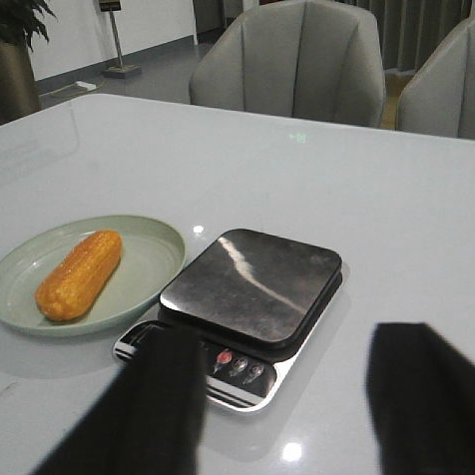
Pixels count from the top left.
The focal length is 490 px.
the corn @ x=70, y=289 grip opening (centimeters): 4.8
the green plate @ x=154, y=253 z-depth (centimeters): 56.0
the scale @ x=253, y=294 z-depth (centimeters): 44.4
